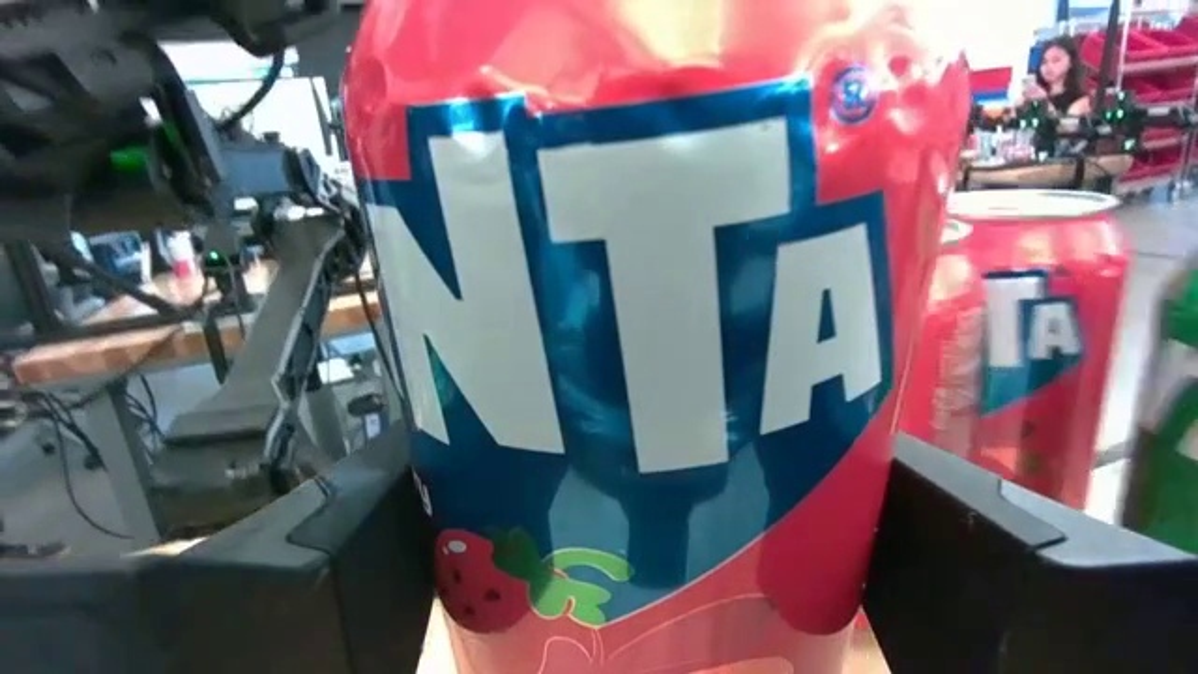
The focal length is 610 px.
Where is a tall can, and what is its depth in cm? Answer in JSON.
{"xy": [656, 169], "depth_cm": 5.2}
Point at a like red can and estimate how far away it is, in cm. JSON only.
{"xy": [955, 334], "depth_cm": 17.6}
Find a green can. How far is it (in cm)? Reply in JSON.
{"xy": [1163, 480], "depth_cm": 14.6}
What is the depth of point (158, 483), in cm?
35.1
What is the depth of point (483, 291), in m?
0.06
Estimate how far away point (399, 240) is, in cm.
6.1
